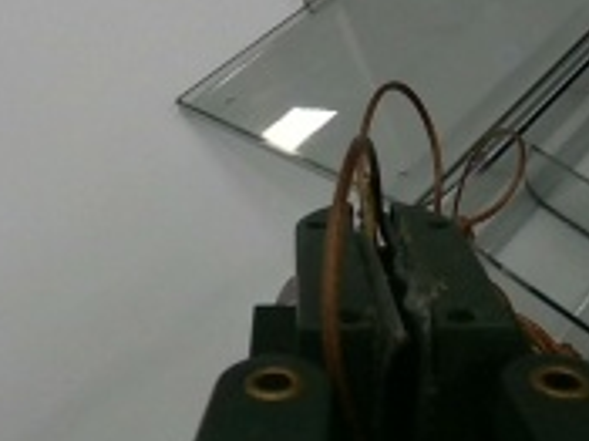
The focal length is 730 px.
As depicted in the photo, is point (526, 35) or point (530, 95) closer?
point (530, 95)

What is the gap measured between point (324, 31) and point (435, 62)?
0.053 m

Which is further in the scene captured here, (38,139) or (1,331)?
(38,139)

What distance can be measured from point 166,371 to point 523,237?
0.136m

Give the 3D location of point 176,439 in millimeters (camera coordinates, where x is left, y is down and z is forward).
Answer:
(37, 69, 231)

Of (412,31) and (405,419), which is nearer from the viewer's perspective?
(405,419)

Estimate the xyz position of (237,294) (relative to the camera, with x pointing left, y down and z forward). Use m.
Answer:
(0.020, 0.026, 0.258)

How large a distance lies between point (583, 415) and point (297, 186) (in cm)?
22.2

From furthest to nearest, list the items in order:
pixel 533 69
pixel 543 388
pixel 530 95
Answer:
pixel 533 69, pixel 530 95, pixel 543 388

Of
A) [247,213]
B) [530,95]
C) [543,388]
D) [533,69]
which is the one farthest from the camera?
[533,69]

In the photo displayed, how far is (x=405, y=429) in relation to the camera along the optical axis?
0.083 metres

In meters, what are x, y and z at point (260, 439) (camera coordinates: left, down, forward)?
(0.003, 0.019, 0.064)

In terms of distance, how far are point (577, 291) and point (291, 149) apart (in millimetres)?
121

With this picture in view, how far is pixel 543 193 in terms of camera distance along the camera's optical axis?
0.908 feet

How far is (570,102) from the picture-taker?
0.964 ft

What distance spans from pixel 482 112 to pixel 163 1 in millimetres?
160

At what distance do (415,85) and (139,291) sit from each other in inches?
5.79

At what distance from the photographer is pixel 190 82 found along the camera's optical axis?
0.318 m

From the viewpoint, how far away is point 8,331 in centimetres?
25.3

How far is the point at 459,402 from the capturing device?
7.8 cm

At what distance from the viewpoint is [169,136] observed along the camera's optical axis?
0.986 feet

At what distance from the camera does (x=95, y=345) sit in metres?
0.250

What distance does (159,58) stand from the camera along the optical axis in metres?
0.327
